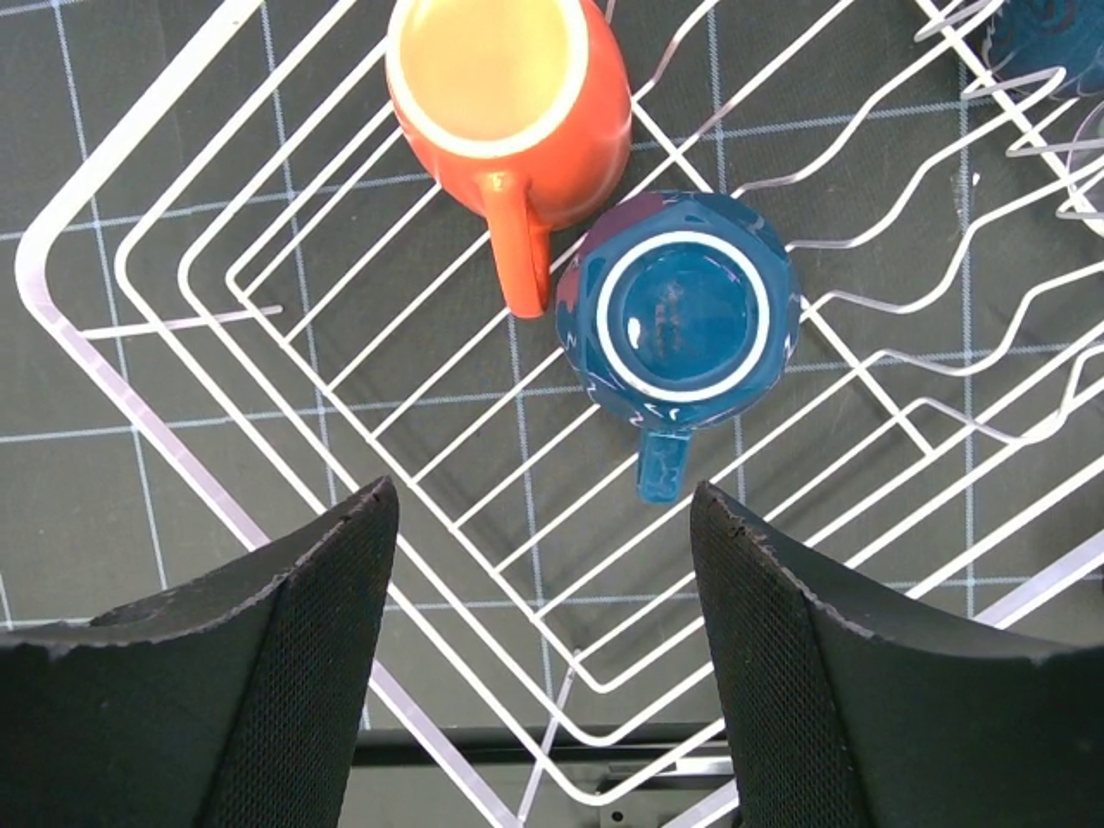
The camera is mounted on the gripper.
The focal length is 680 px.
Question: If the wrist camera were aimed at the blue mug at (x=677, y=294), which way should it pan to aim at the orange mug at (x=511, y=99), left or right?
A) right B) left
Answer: B) left

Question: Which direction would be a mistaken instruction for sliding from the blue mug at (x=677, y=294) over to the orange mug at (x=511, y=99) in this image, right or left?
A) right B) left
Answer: A) right

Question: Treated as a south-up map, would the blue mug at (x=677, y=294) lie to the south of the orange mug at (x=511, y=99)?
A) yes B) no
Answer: B) no

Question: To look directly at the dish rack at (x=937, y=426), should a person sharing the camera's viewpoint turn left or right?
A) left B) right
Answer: B) right

